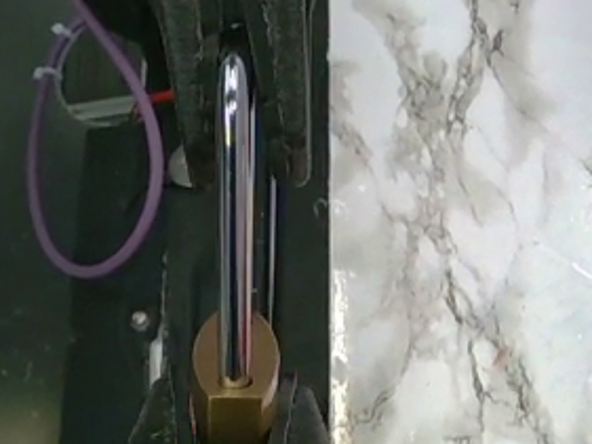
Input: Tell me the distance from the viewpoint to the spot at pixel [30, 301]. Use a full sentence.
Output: The spot at pixel [30, 301] sits 51 cm from the camera.
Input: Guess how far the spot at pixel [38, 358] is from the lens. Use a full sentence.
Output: The z-distance from the camera to the spot at pixel [38, 358] is 50 cm.
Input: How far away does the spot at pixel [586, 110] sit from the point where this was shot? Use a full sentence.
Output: Relative to the camera, the spot at pixel [586, 110] sits at a depth of 46 cm.
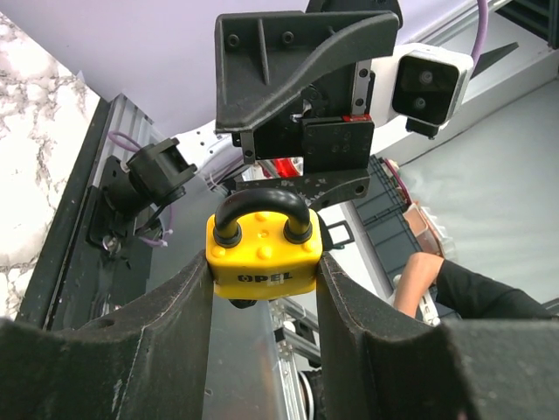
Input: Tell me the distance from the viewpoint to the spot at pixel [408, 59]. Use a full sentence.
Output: The spot at pixel [408, 59] sits 22 cm from the camera.
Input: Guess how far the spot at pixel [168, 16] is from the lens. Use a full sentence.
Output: The z-distance from the camera to the spot at pixel [168, 16] is 63 cm.
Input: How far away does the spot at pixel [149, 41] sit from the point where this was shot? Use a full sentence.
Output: Relative to the camera, the spot at pixel [149, 41] sits at a depth of 66 cm.
